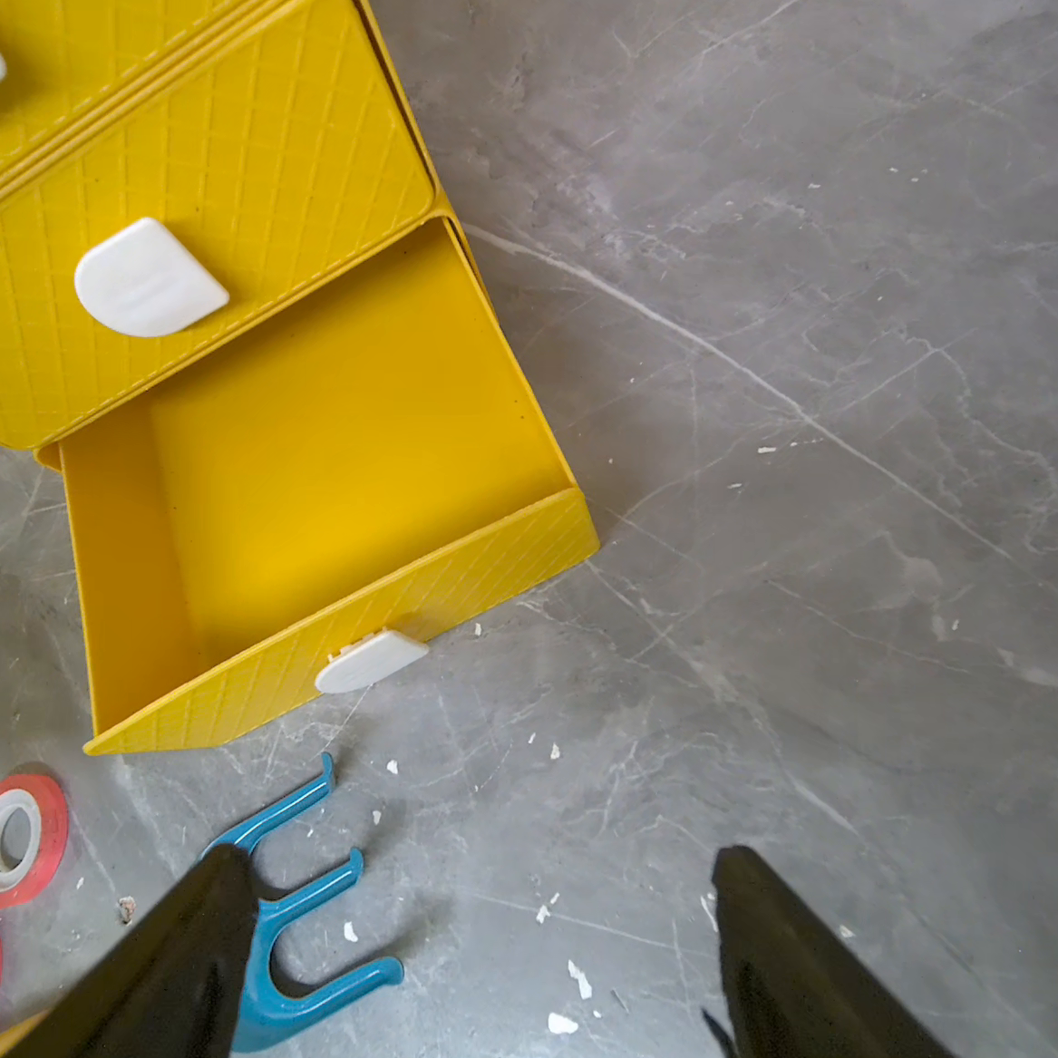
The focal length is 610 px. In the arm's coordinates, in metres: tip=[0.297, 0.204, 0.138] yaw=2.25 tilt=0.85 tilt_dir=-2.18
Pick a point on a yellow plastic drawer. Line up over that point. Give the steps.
Yellow plastic drawer: pixel (266, 153)
Going straight down, the gripper lands at: (591, 818)
Gap right in the picture: about -0.066 m
Gap up in the picture: about 0.170 m
Picture right, in the arm's axes = (cos(yaw), sin(yaw)) = (cos(2.25), sin(2.25)) = (-0.628, 0.778)
Picture up, in the arm's axes = (-sin(yaw), cos(yaw)) = (-0.778, -0.628)
Move = gap right * picture right + gap up * picture up = -0.066 * (-0.628, 0.778) + 0.170 * (-0.778, -0.628) = (-0.091, -0.158) m
New position = tip + move = (0.297, 0.204) + (-0.091, -0.158) = (0.206, 0.046) m
Distance to move = sqrt((-0.091)^2 + (-0.158)^2) = 0.182 m
Lined up already (within 0.02 m)? 0.182 >= 0.02, so no
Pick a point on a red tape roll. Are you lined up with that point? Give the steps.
Red tape roll: pixel (7, 882)
Going straight down, the gripper lands at: (591, 818)
Gap right in the picture: about -0.259 m
Gap up in the picture: about -0.031 m
Picture right, in the arm's axes = (cos(yaw), sin(yaw)) = (cos(2.25), sin(2.25)) = (-0.628, 0.778)
Picture up, in the arm's axes = (-sin(yaw), cos(yaw)) = (-0.778, -0.628)
Move = gap right * picture right + gap up * picture up = -0.259 * (-0.628, 0.778) + (-0.031) * (-0.778, -0.628) = (0.187, -0.182) m
New position = tip + move = (0.297, 0.204) + (0.187, -0.182) = (0.484, 0.022) m
Distance to move = sqrt(0.187^2 + (-0.182)^2) = 0.261 m
Lined up (within 0.02 m)? 0.261 >= 0.02, so no
